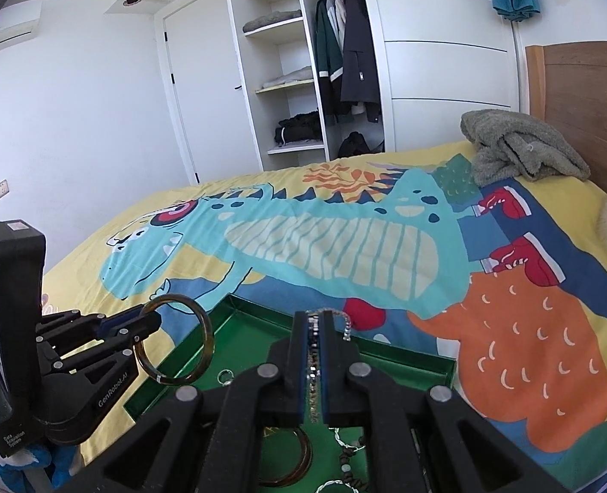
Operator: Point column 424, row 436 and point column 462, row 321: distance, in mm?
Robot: 252 mm.
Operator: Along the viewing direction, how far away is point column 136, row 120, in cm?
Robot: 170.7 cm.
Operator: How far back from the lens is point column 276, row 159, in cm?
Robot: 159.0 cm.
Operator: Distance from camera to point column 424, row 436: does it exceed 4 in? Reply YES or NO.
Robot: NO.
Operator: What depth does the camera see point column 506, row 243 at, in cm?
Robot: 32.6 cm.
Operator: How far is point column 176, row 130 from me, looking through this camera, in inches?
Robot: 83.7 in.
